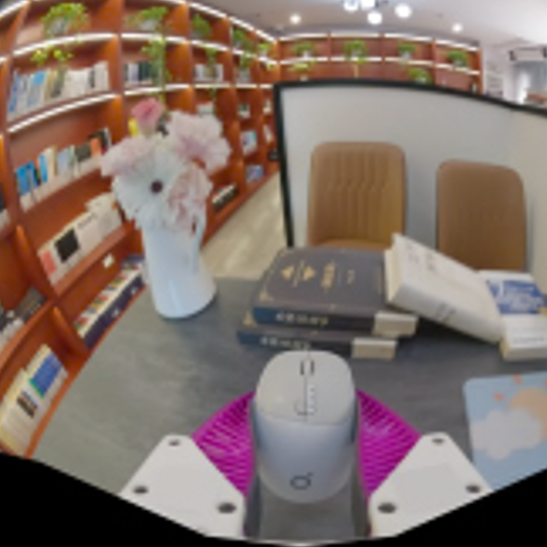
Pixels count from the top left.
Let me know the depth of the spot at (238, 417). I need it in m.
0.121 metres
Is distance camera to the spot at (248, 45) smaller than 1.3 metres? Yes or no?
no
